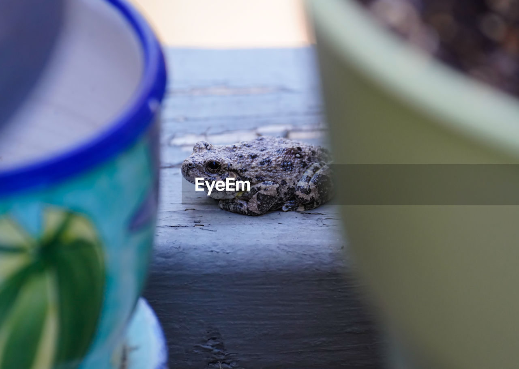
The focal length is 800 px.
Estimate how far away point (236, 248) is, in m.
0.181
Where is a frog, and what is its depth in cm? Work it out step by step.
Pixel: (264, 174)
Endpoints: (181, 167), (333, 181)
Size in the image = √((333 − 181)² + (181 − 167)²) = 153 px
Physical size ≈ 4.3 cm
Depth = focal length × physical size ÷ size in the image = 800 × 4.3 ÷ 153 = 22.5 cm
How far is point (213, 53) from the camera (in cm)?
24.4
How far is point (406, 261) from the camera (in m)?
0.120
